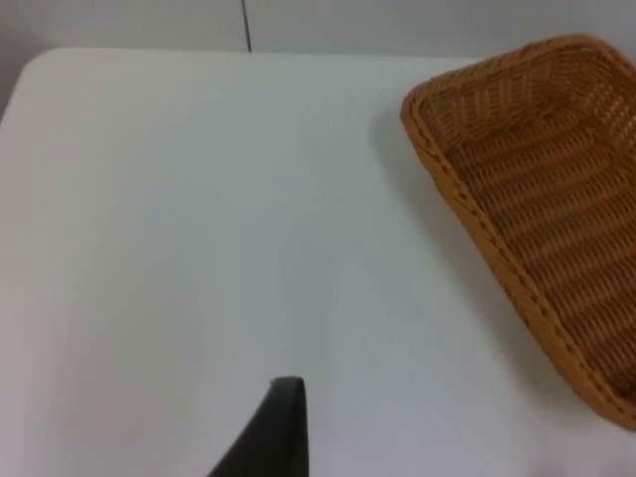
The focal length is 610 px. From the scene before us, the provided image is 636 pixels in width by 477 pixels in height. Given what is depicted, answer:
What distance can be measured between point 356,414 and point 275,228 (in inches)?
6.46

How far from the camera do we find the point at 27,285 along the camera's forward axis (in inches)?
18.32

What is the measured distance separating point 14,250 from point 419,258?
1.043 feet

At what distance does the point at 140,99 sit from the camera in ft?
1.867

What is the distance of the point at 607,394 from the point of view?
1.193 ft

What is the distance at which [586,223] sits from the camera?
0.492 m

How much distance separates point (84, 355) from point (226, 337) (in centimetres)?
9.9

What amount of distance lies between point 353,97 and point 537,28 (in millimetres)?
184

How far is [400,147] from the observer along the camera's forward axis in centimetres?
54.0

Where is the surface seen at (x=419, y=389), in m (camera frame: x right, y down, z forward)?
(0.068, 0.097, 0.424)

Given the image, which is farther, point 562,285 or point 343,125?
point 343,125

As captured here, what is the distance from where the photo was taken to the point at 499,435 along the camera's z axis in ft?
1.338

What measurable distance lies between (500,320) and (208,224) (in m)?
0.240

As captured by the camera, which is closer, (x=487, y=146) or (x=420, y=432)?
(x=420, y=432)

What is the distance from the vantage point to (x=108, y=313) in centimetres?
45.3

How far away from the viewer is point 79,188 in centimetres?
51.4

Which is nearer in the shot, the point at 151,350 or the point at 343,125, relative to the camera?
the point at 151,350

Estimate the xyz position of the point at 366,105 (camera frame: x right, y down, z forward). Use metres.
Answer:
(0.041, -0.134, 0.567)

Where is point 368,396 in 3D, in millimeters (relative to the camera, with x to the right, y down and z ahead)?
(32, 101, 421)

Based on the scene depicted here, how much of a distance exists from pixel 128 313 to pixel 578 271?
1.118 feet

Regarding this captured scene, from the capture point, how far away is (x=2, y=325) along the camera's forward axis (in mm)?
448
